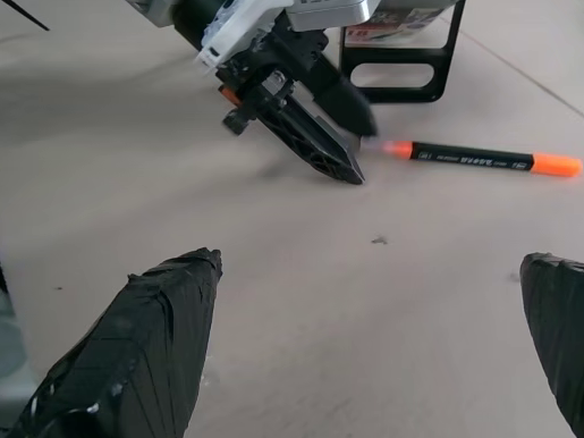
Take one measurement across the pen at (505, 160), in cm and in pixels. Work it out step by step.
True size ~ 12.1 cm
Edge pixels: (381, 148), (581, 168)
Apparent size = sqrt((581 - 381)**2 + (168 - 148)**2) = 201 px
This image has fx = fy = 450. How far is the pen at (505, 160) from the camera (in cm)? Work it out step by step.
Distance = focal length * true size / apparent size = 450 * 12.1 / 201 = 27.1 cm
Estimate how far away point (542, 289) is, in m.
0.09
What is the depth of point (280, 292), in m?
0.21
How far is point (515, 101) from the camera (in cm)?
31.3
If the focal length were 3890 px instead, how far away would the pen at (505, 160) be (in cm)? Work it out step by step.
Distance = focal length * true size / apparent size = 3890 * 12.1 / 201 = 234.2 cm
